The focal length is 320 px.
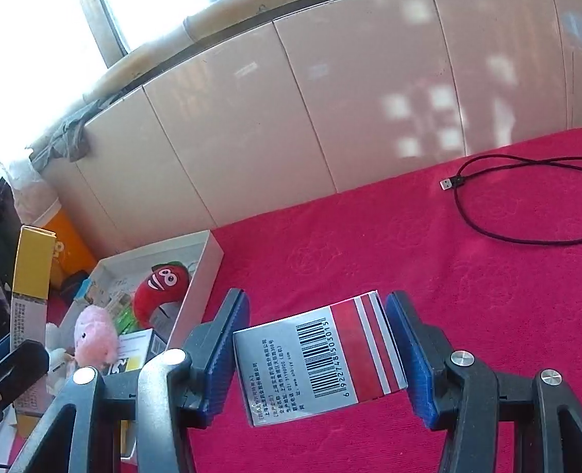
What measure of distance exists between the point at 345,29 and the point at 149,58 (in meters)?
0.277

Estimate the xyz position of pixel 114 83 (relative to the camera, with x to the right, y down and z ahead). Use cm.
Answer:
(-27.9, -23.0, 39.5)

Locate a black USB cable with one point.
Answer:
(542, 204)

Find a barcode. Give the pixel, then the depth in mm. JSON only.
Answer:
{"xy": [323, 361], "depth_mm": 86}

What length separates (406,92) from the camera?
352 millimetres

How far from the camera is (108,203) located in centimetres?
49.3

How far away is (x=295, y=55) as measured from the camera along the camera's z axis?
1.112 feet

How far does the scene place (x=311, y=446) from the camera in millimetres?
195

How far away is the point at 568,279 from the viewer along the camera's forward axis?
19.1 cm

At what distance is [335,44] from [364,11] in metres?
0.056

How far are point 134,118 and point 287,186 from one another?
0.251 m

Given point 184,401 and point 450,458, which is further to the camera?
point 184,401

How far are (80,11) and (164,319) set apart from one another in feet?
1.959

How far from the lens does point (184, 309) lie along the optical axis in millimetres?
317

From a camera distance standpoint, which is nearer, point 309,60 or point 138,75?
point 309,60

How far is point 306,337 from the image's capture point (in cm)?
9.1

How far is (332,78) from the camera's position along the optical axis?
13.90 inches

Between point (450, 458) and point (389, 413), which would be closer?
point (450, 458)

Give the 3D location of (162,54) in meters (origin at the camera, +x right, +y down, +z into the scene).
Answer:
(-0.188, -0.252, 0.371)
